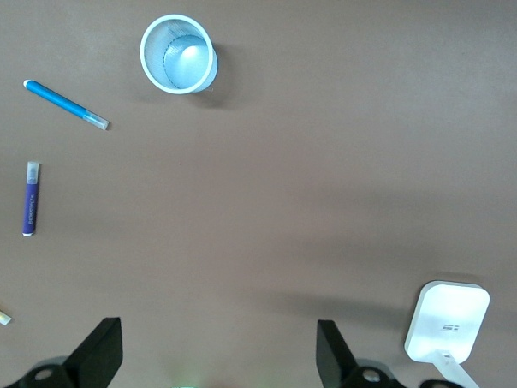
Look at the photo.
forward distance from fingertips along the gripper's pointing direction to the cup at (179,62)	34.5 cm
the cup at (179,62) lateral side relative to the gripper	Left
